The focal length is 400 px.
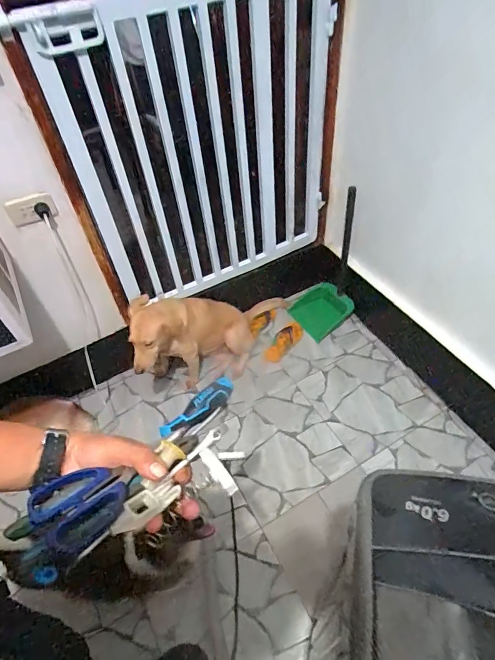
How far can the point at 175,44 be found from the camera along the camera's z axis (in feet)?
3.594

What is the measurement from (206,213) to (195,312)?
402mm

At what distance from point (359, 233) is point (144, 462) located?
1566 millimetres

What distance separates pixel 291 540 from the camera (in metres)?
1.271

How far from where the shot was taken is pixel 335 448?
1456mm

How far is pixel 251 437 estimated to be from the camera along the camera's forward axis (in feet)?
4.956

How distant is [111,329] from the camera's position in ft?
5.172

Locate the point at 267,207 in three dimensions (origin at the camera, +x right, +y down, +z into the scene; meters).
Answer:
(0.083, -0.501, 1.635)

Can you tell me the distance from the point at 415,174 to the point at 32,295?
1509mm

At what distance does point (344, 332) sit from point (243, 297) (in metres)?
0.540

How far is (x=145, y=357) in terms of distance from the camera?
1263 mm

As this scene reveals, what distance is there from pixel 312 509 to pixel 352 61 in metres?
1.463

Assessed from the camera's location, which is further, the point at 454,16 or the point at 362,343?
the point at 362,343

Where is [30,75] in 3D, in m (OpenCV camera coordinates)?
(-0.463, -0.543, 0.855)

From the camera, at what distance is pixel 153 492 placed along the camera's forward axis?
413 millimetres

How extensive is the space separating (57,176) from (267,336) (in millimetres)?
1075

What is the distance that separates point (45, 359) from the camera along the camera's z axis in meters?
1.564

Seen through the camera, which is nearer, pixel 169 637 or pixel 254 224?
pixel 169 637

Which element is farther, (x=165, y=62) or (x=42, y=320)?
(x=42, y=320)

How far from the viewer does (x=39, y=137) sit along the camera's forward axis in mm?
987

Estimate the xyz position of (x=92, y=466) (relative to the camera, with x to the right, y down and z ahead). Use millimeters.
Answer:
(-163, 143, 421)

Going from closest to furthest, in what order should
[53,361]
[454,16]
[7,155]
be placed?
[7,155], [454,16], [53,361]

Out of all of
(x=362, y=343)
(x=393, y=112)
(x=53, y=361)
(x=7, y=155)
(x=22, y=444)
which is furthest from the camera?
(x=362, y=343)
